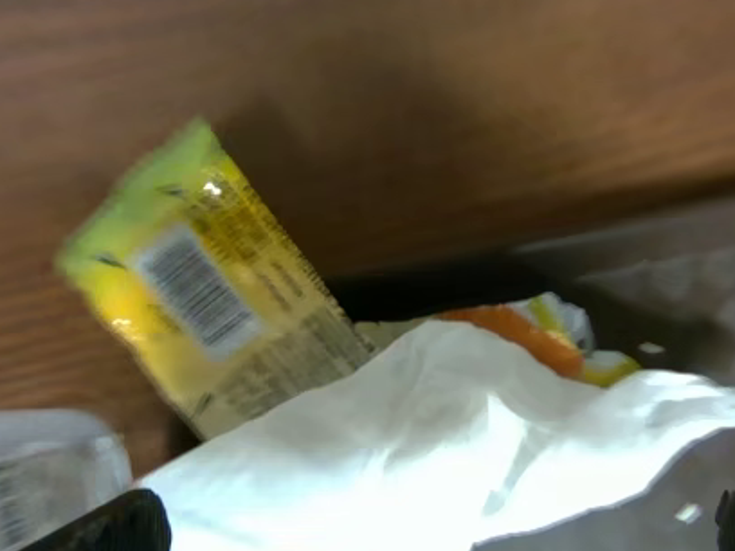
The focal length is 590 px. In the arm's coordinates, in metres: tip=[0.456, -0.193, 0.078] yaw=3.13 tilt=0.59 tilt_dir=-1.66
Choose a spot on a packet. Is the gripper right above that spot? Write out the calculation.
Packet: pixel (182, 263)
Where the gripper would land: (437, 488)
Gap right in the picture: about -0.059 m
Gap up in the picture: about 0.049 m
Picture right, in the arm's axes = (cos(yaw), sin(yaw)) = (cos(3.13), sin(3.13)) = (-1.000, 0.012)
Picture up, in the arm's axes = (-sin(yaw), cos(yaw)) = (-0.012, -1.000)
Move = gap right * picture right + gap up * picture up = -0.059 * (-1.000, 0.012) + 0.049 * (-0.012, -1.000) = (0.058, -0.050) m
New position = tip + move = (0.456, -0.193) + (0.058, -0.050) = (0.514, -0.243) m
Length of the move = sqrt(0.058^2 + (-0.050)^2) = 0.077 m
Lined up (within 0.02 m)? 0.077 >= 0.02, so no
